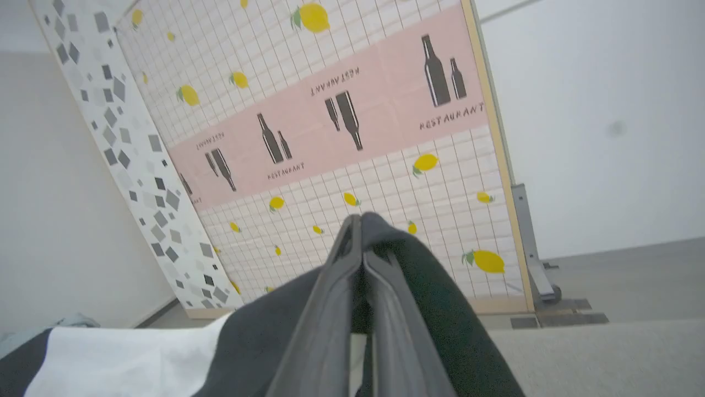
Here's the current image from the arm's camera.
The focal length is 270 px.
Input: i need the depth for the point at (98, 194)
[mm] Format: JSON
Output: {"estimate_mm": 1605}
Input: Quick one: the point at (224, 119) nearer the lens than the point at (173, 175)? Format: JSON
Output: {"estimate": true}
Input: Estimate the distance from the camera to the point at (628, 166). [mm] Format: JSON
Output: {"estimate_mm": 748}
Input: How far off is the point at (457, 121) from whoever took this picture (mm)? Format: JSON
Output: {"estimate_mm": 729}
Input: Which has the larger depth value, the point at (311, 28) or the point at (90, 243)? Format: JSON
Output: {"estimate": "point at (90, 243)"}
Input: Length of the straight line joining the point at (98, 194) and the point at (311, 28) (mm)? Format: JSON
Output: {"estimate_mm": 1720}
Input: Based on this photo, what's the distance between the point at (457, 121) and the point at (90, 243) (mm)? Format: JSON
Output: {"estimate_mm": 2066}
